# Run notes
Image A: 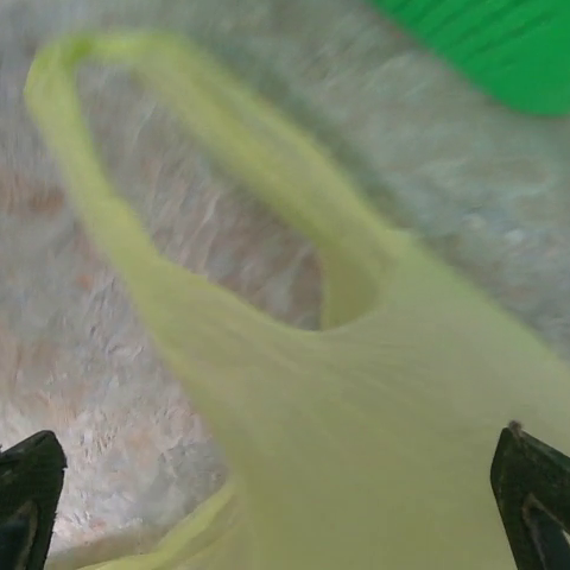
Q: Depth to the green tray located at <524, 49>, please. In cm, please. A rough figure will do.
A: 15 centimetres, roughly.
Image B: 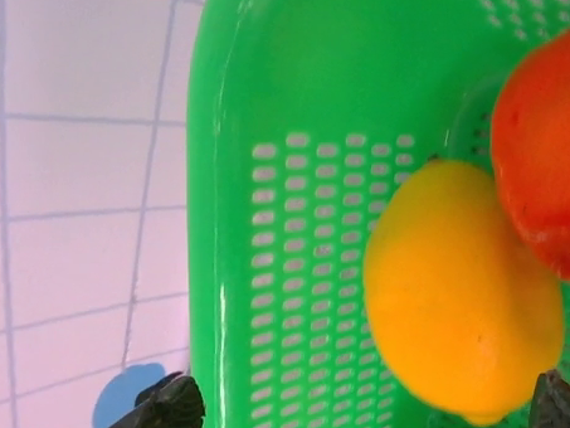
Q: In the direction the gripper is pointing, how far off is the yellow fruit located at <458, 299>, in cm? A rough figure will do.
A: Close to 4 centimetres.
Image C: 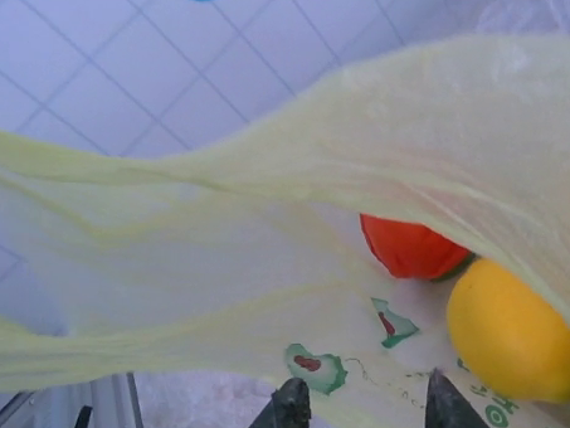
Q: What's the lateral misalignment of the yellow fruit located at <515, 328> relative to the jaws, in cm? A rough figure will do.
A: 7 centimetres to the right.
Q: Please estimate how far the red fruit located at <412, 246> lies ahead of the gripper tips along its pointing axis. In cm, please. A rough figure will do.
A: That'd be 21 centimetres.
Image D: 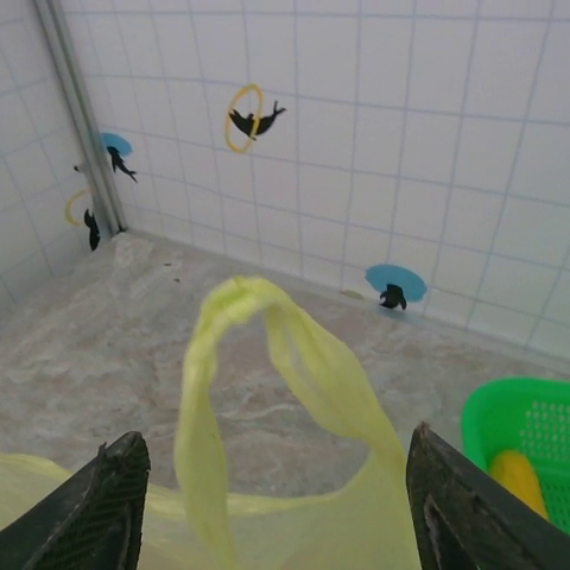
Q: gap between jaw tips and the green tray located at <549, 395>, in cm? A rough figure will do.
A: Around 43 centimetres to the green tray located at <549, 395>.
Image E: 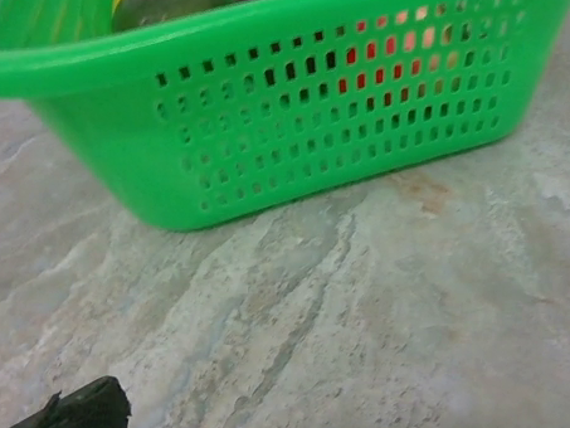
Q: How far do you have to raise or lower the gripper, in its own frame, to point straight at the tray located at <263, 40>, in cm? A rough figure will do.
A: You need 6 centimetres up.
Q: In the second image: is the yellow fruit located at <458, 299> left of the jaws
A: No
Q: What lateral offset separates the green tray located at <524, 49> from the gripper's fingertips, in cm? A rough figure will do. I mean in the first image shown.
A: 8 centimetres to the right.
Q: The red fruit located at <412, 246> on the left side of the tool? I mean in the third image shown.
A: No
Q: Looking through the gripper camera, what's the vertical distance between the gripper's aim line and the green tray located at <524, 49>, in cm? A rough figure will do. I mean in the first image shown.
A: It's 8 centimetres up.
